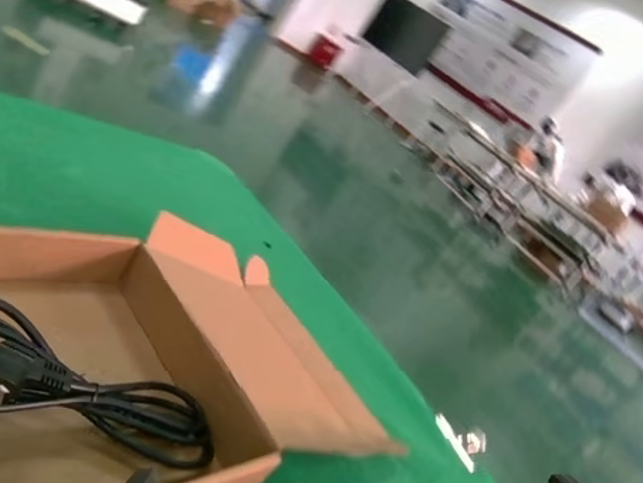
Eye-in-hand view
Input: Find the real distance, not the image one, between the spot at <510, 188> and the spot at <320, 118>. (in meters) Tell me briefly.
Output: Close to 1.88 m.
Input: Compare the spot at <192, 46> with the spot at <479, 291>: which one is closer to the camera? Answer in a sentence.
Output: The spot at <479, 291> is nearer.
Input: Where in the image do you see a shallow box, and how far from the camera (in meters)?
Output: <206, 344>, 0.46 m
